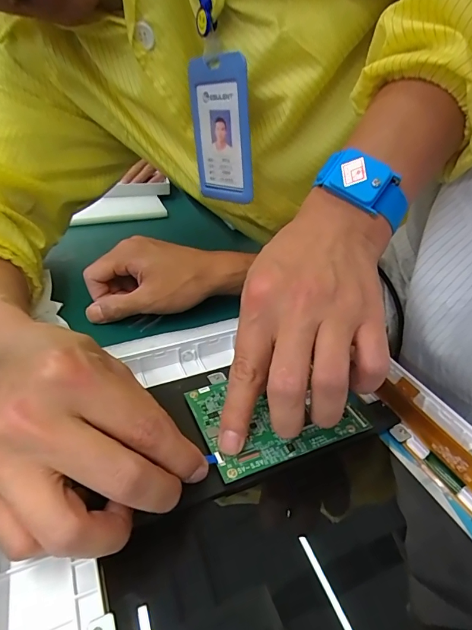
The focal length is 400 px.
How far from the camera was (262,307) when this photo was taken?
213mm

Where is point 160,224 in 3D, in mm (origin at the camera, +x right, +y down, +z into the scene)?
(-110, -132, 587)

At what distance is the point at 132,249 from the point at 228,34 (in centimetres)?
18.3

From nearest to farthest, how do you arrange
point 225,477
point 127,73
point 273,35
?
point 225,477 < point 273,35 < point 127,73

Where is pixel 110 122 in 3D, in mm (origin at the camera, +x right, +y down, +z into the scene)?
(-124, -191, 400)

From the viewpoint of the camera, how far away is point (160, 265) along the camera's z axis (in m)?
0.341

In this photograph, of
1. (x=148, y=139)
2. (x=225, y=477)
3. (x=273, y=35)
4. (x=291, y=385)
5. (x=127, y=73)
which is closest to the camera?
(x=291, y=385)

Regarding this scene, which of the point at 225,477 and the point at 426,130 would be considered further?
the point at 426,130

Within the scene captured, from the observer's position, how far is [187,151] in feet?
1.251

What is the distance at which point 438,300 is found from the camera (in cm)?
26.8

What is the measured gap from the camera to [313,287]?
0.210 metres

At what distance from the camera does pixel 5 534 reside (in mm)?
164

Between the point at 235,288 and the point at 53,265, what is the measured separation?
8.88 inches

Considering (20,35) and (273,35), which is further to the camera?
(20,35)

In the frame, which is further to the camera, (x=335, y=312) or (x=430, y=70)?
(x=430, y=70)

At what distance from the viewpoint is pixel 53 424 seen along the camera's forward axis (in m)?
0.163

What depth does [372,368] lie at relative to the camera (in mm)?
199

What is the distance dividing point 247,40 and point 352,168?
15.9 centimetres

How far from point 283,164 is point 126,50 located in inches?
6.44

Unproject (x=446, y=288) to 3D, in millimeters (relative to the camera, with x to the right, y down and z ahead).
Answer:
(138, -17, 266)

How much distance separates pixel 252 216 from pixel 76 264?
0.728ft

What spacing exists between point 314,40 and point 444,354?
247 mm

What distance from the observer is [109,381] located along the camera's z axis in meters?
0.178
